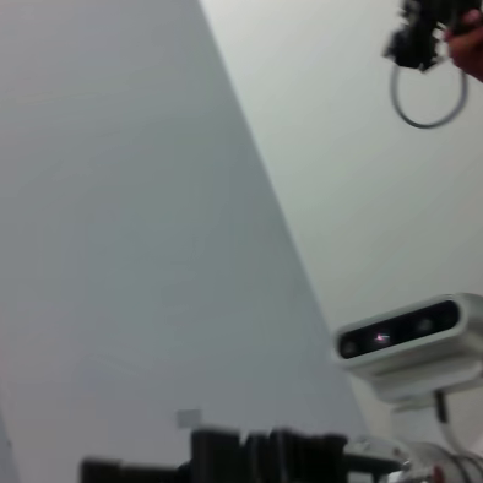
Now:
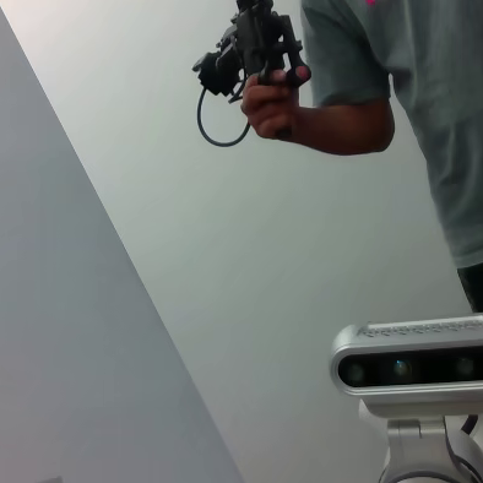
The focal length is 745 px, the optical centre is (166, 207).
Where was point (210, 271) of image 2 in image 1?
[354, 244]
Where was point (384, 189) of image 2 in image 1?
out of view
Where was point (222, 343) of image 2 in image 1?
[359, 317]
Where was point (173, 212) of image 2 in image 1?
[322, 181]
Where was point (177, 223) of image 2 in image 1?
[325, 192]
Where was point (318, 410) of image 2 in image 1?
[453, 397]
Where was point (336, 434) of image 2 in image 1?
[470, 424]
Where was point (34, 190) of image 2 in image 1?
[200, 145]
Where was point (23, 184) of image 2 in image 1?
[191, 138]
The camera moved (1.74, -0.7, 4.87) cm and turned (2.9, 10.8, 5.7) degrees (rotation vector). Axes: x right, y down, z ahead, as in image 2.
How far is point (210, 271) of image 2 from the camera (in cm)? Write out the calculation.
In image 1: (354, 244)
Lens distortion: small
Corrected for the turn = (354, 244) rotated by (-2.9, -10.8, -5.7) degrees = (215, 269)
Parallax in x = 215 - 210 = 5 px, too small to triangulate
Estimated depth ≈ 274.9 cm
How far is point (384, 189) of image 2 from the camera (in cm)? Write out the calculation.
In image 1: out of view, so can't triangulate
Estimated depth ≈ 281.1 cm
